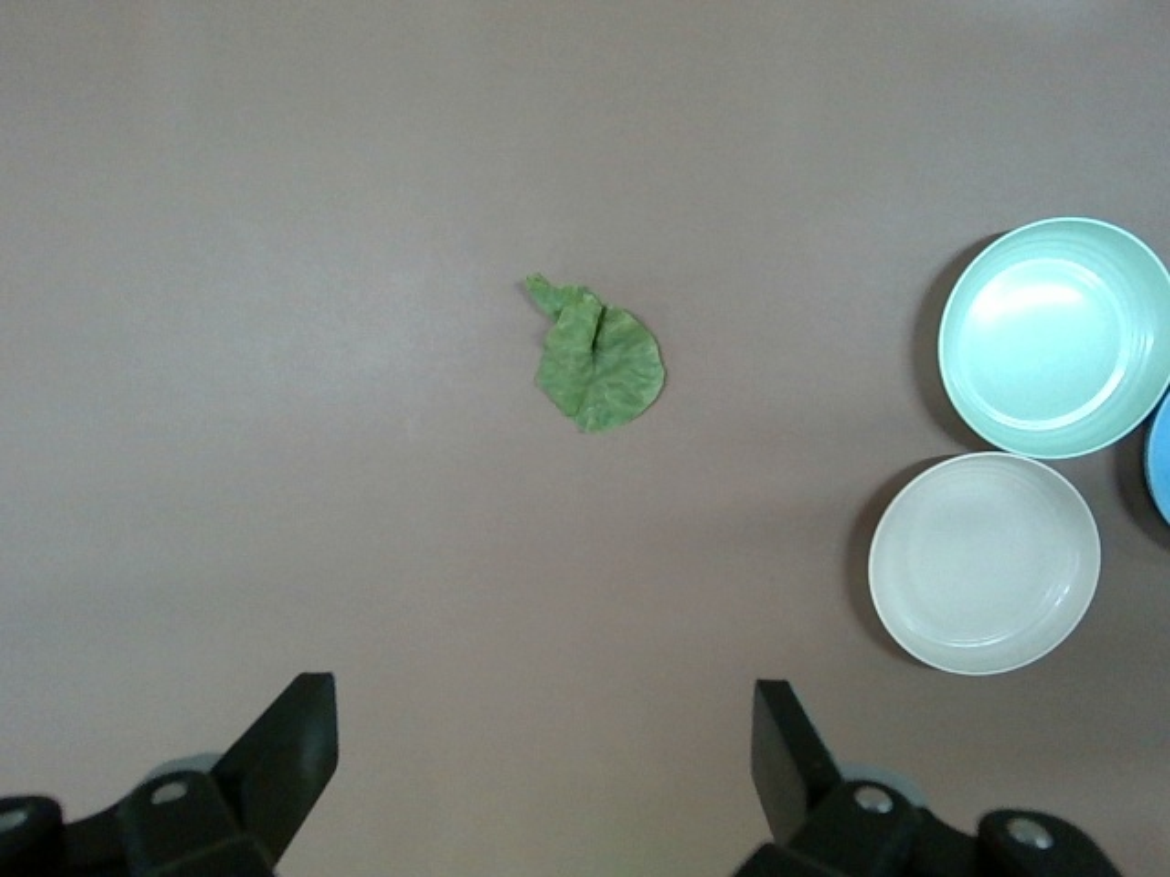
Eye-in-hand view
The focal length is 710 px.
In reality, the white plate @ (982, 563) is 0.198m wide.
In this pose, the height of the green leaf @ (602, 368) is 0.018m.
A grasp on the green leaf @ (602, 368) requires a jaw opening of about 0.094m.
